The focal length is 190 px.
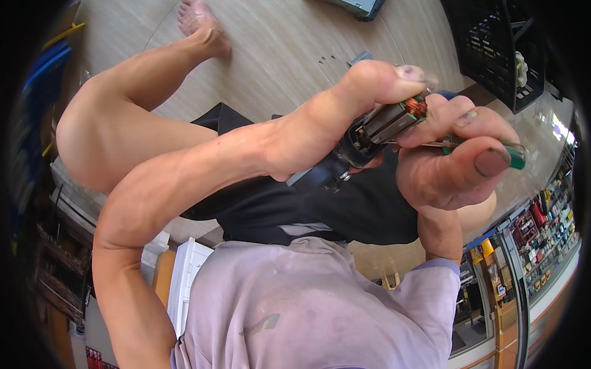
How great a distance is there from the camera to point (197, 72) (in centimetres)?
43.0

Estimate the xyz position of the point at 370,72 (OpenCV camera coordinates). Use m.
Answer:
(0.034, -0.051, 0.071)

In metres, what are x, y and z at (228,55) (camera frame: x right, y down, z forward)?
(-0.181, -0.348, 0.401)

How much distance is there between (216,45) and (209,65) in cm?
10.8

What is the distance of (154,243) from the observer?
98.0 cm

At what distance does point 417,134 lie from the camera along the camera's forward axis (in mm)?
95

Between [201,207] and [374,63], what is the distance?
0.975ft

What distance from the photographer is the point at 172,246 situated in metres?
1.121

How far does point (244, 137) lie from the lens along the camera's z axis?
0.419ft

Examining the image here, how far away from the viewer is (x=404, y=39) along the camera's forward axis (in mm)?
366

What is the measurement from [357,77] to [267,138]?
70mm

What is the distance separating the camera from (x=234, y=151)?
0.127m

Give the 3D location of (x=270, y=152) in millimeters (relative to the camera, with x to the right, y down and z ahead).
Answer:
(-16, -21, 121)

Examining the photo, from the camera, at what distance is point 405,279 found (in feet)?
0.844

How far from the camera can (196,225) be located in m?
1.083
